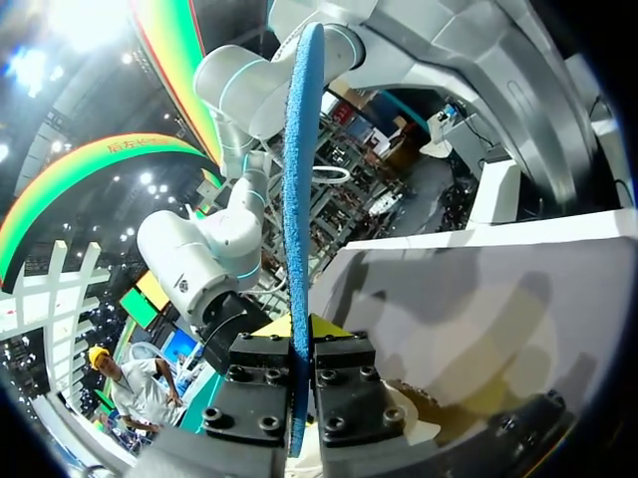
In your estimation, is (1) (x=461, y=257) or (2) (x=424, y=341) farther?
(1) (x=461, y=257)

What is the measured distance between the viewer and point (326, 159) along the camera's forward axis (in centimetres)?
252.9

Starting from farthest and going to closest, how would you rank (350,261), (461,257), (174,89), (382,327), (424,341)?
(174,89) > (350,261) > (382,327) > (461,257) > (424,341)

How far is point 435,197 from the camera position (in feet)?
6.441

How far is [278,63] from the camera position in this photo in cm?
23.6

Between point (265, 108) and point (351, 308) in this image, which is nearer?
point (265, 108)

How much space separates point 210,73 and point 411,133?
377.8 centimetres

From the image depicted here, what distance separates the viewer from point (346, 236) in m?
2.704

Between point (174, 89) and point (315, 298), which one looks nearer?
point (315, 298)

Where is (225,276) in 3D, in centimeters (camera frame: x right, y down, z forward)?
(-10.8, 4.8, 24.7)

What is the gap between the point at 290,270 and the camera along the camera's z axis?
7.7 centimetres

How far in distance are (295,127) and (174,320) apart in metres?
7.602

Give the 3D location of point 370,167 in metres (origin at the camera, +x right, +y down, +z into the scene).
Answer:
(0.773, -0.934, 2.612)

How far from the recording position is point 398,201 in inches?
112.59

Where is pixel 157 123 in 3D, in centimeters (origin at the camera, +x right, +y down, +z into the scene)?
(-362.0, -268.0, 339.2)

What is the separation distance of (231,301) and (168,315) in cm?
741.4

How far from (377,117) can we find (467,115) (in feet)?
13.997

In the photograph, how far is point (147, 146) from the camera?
10.435ft

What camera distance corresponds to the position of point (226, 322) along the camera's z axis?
174mm

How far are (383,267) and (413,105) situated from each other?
952mm

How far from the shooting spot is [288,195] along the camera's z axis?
0.068 metres

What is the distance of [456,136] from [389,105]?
4.118m

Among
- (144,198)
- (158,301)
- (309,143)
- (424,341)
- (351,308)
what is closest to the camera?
(309,143)
